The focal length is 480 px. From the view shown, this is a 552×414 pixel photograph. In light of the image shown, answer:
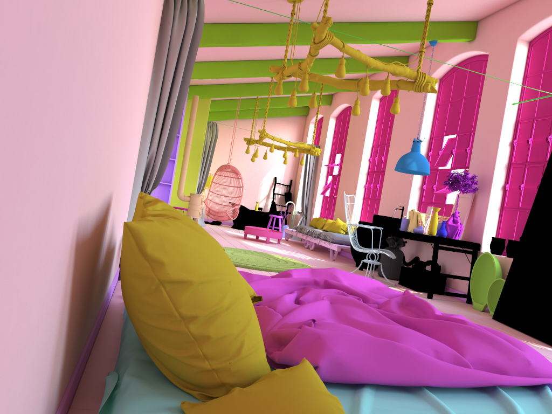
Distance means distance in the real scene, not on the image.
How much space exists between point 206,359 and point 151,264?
363 mm

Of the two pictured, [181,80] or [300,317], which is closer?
[300,317]

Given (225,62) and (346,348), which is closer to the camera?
(346,348)

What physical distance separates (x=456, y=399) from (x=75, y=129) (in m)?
1.72

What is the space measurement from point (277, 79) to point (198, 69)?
9.85ft

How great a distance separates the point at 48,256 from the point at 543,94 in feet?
21.5

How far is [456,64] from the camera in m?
7.96

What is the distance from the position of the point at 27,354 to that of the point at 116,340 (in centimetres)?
176

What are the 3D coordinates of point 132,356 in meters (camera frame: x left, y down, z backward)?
(0.55, 0.56, -1.85)

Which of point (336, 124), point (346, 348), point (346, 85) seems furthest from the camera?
point (336, 124)

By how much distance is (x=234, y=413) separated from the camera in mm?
1343

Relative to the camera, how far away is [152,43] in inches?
144

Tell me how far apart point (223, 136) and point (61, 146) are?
13938 mm

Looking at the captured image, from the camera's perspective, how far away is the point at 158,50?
4.51m

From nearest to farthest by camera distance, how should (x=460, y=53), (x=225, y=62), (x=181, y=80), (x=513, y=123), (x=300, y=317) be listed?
(x=300, y=317) < (x=181, y=80) < (x=513, y=123) < (x=460, y=53) < (x=225, y=62)

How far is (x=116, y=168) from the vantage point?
226 cm

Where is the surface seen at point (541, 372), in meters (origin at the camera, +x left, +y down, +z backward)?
(-1.25, 0.75, -2.25)

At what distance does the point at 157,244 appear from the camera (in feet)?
4.56

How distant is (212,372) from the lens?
1511 mm

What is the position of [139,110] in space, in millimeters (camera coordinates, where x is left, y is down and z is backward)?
(985, -740, -3459)

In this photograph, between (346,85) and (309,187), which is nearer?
(346,85)

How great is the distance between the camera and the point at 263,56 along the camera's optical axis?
326 inches

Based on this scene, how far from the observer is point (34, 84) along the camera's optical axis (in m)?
0.67
